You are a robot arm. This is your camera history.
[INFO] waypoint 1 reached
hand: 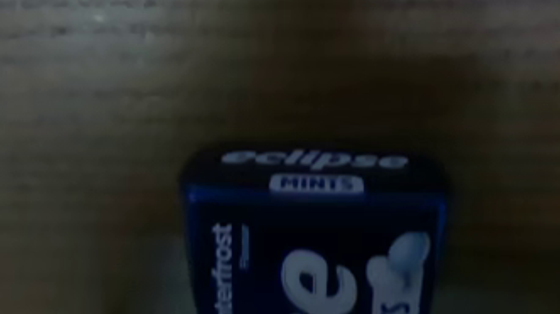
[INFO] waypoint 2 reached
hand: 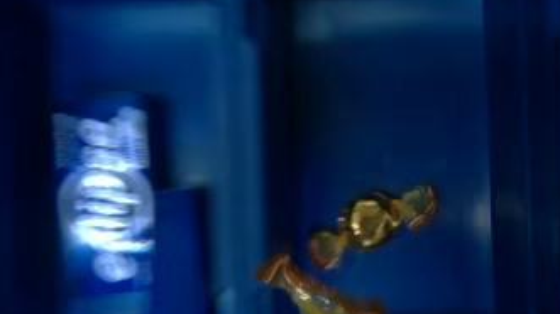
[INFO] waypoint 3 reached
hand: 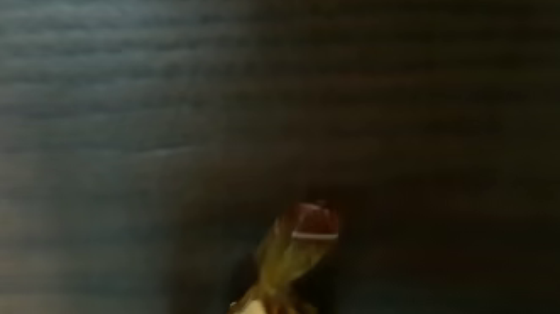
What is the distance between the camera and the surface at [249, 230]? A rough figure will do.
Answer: 10 centimetres
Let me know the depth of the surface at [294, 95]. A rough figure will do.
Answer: 9 centimetres
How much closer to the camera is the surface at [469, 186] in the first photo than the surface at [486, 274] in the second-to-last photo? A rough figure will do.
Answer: 12 centimetres
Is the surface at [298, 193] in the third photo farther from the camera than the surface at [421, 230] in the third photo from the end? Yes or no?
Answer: yes
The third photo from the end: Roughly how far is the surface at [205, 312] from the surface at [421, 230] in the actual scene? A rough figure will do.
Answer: 3 centimetres
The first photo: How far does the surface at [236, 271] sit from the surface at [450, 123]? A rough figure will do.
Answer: 4 centimetres
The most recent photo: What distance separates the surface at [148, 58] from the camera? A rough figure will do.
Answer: 9 centimetres
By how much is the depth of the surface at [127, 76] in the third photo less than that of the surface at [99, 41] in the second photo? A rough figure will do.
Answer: 15 centimetres
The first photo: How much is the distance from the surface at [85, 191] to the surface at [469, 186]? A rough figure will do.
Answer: 7 centimetres
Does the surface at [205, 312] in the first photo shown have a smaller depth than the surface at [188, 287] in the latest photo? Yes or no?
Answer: yes
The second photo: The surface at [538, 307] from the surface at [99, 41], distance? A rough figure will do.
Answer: 20 centimetres
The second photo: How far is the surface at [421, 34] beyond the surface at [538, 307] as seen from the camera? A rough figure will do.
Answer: 6 centimetres
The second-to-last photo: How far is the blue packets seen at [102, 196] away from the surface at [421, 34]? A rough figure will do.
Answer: 14 centimetres
